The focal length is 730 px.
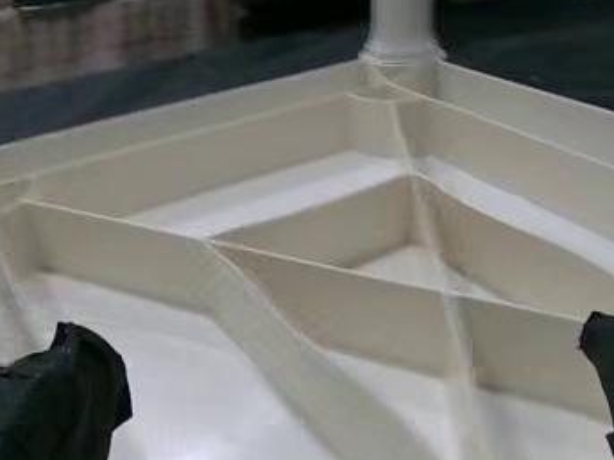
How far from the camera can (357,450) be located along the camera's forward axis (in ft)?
0.661

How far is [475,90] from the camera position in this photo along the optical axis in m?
0.419

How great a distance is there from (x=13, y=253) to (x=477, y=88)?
0.864ft

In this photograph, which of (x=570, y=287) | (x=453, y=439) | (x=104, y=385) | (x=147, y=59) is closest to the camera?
(x=104, y=385)

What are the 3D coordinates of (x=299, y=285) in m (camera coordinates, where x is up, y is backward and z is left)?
(-0.020, -0.254, 0.003)

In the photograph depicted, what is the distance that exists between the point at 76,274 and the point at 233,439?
0.126 meters

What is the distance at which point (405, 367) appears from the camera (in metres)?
0.233

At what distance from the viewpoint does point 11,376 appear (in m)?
0.081

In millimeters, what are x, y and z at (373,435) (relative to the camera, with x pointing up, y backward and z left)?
(-58, -200, -18)

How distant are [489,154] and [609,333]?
27.7 cm

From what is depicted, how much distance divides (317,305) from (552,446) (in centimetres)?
9.0

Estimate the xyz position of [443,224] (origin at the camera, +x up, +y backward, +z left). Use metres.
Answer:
(0.002, -0.298, -0.055)

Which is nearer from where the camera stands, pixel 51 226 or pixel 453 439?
pixel 453 439

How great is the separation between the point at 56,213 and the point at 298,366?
0.133 metres

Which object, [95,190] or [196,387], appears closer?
[196,387]

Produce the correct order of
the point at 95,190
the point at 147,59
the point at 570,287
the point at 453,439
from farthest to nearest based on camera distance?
the point at 147,59
the point at 95,190
the point at 570,287
the point at 453,439

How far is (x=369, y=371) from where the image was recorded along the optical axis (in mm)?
234

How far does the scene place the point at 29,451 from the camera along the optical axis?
0.071m

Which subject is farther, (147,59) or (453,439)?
(147,59)

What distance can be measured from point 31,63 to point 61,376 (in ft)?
2.939

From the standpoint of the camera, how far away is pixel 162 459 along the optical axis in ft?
0.688

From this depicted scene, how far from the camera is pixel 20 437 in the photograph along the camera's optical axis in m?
0.070

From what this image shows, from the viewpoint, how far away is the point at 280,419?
0.726 feet
